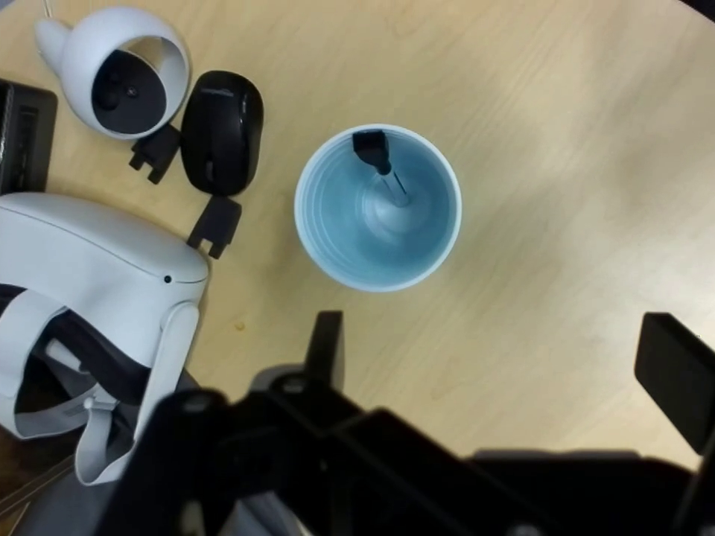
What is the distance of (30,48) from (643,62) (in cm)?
49.2

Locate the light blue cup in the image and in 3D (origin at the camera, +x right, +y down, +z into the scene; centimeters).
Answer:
[370,231], at (1.0, -2.8, 42.7)

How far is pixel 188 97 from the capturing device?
455mm

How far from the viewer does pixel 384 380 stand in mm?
447

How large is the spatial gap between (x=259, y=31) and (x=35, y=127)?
20.4 centimetres

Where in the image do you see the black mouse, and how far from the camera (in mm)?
(222,135), 422 mm

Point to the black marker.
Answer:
[375,153]

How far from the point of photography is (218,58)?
1.468 ft

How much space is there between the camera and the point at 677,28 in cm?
36.9

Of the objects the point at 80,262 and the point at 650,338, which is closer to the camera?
the point at 650,338

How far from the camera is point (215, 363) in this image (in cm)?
47.8

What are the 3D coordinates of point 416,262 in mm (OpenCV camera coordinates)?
(38, -4, 352)

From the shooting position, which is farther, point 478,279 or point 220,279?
point 220,279

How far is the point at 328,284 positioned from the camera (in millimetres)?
449

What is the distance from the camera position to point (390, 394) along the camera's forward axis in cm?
44.7

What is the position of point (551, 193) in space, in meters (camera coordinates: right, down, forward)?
(0.145, -0.056, 0.402)

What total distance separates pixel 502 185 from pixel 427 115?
0.078m

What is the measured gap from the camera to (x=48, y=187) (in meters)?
0.496

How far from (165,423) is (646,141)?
1.278ft

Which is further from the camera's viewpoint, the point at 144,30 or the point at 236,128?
the point at 236,128
